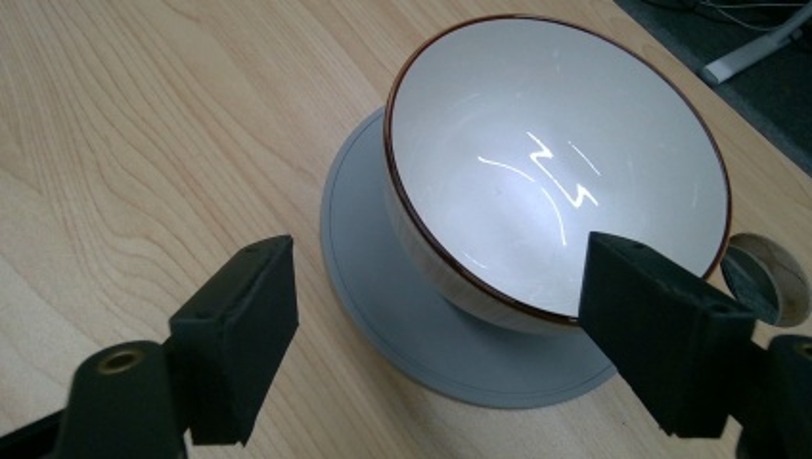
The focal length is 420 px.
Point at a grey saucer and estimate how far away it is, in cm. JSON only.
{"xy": [495, 368], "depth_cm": 16.6}
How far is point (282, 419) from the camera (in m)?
0.150
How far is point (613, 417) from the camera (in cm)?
17.2
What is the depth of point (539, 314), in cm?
10.9
